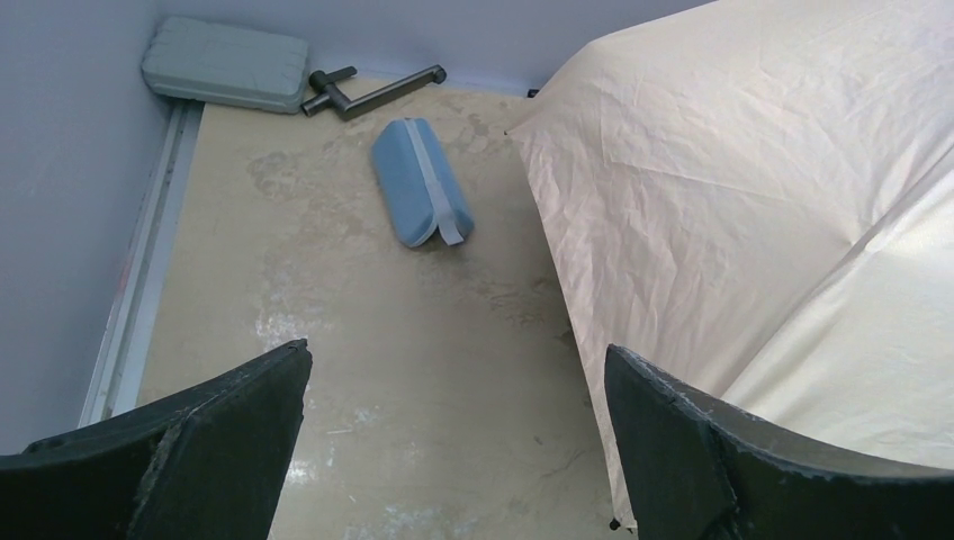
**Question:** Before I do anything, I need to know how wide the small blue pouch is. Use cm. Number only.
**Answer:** 10.0

